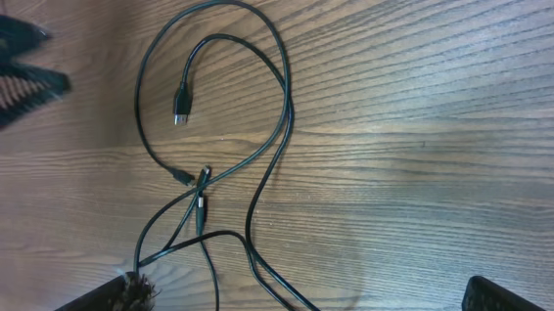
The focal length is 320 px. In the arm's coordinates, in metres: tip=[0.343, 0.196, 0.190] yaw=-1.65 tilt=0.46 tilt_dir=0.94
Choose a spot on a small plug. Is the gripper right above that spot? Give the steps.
Small plug: pixel (183, 97)
Where the gripper would land: (401, 174)
Error right in the image ≈ -0.233 m
Error up in the image ≈ 0.069 m
Image right, in the arm's axes = (cos(yaw), sin(yaw)) = (cos(-1.65), sin(-1.65)) = (-0.079, -0.997)
Image up, in the arm's axes = (-sin(yaw), cos(yaw)) = (0.997, -0.079)
Move = error right · image right + error up · image up = -0.233 · (-0.079, -0.997) + 0.069 · (0.997, -0.079) = (0.087, 0.227) m
Goal = tip + move = (0.343, 0.196) + (0.087, 0.227) = (0.430, 0.423) m
Distance to move = √(0.087² + 0.227²) = 0.243 m
Lined up (within 0.02 m)? 0.243 ≥ 0.02, so no
